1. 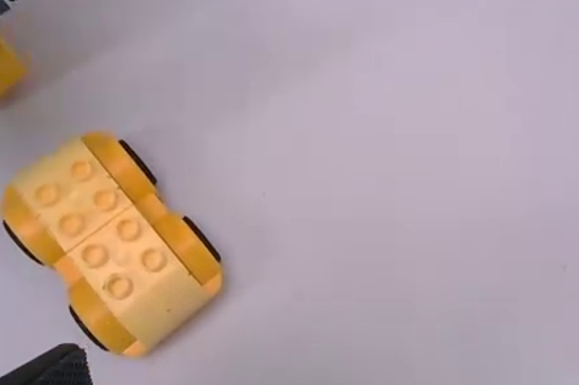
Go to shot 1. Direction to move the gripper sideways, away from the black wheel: right.
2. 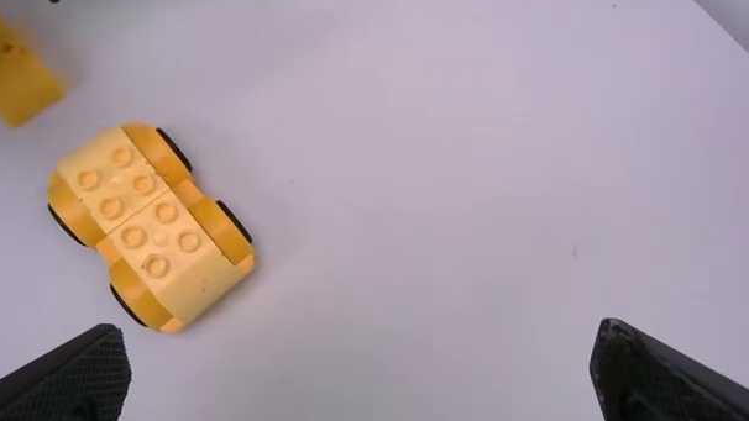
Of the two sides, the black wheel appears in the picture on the left.
